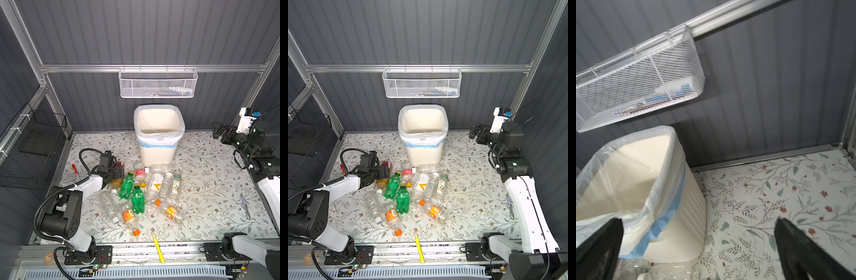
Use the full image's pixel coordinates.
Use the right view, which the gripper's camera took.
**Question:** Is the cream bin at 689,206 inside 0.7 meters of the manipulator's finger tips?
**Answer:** Yes

